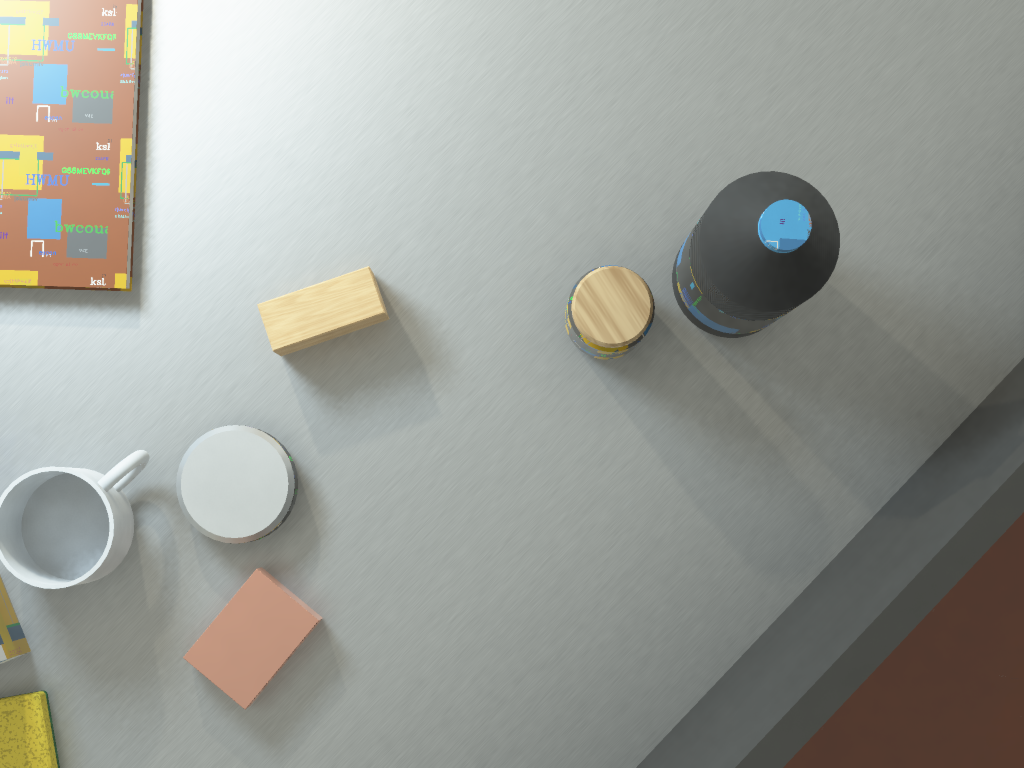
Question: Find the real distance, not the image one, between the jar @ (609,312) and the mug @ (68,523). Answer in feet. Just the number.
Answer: 1.4

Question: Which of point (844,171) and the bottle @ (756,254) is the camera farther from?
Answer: point (844,171)

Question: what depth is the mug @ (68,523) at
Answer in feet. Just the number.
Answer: 5.1

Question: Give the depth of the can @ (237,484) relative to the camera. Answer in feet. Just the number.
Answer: 5.0

